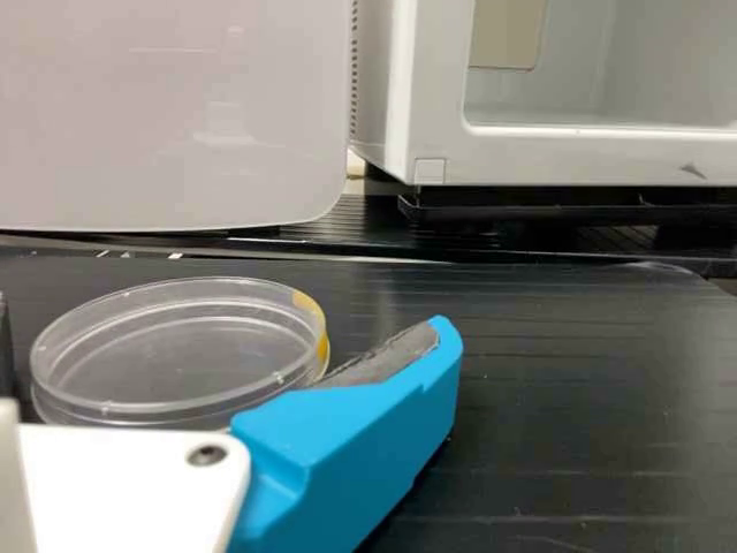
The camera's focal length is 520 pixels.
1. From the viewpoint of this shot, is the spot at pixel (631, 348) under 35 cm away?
yes
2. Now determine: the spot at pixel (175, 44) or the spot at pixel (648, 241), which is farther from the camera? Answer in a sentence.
The spot at pixel (648, 241) is more distant.
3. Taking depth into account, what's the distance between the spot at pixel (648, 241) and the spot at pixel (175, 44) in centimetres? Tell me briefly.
Around 34.6 cm.
